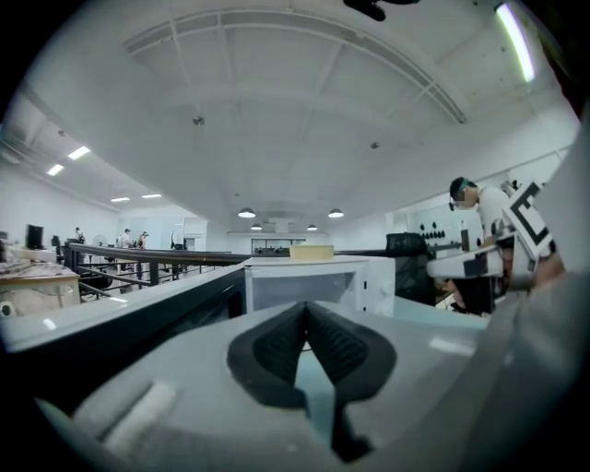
Query: In this picture, how far from the camera is the spot at pixel [225, 130]? In cm, please. Answer in JSON.
Result: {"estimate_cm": 228}
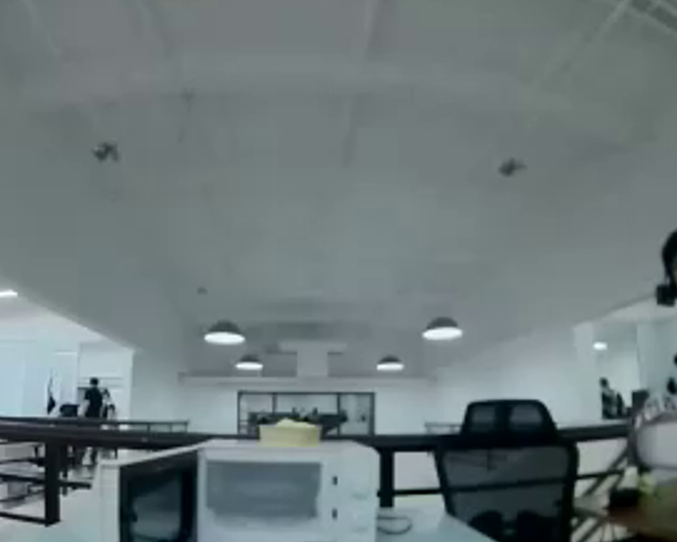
Query: In this picture, how far from the camera is the spot at pixel [6, 121]? In cm, please. Answer in JSON.
Result: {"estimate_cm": 235}
